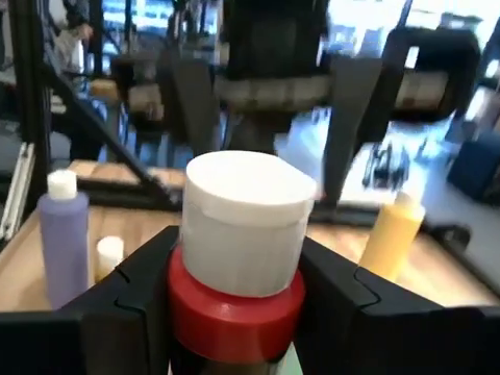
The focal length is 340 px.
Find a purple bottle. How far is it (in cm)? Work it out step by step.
Location: (63, 203)
Edge pixels: (42, 239), (86, 239)
Span in pixels = 86 − 42 = 44 px
True span ≈ 4.4 cm
Distance = focal length × true span / span in pixels = 340 × 4.4 / 44 = 34.0 cm
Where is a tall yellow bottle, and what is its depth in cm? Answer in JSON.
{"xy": [394, 233], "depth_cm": 43.8}
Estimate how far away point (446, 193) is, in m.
3.043
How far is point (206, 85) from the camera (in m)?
0.167
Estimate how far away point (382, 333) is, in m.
0.054
